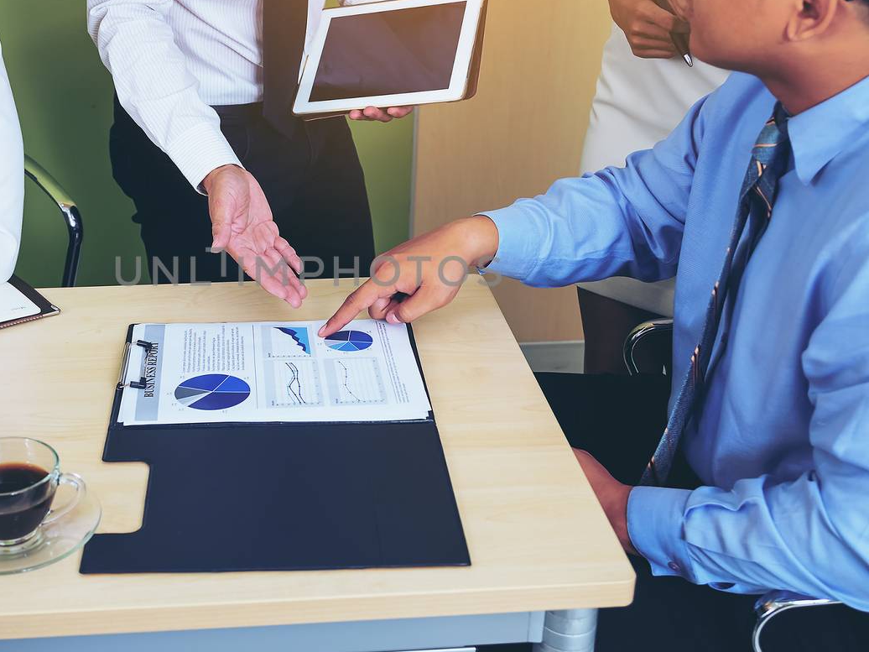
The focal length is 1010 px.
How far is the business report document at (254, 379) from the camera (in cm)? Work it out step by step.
Endpoints: (120, 377), (422, 375)
Actual size ≈ 38.3 cm
Size in the image = sqrt((422 - 120)^2 + (377 - 375)^2) = 302 px
Distance = focal length * actual size / size in the image = 1010 * 38.3 / 302 = 128.1 cm
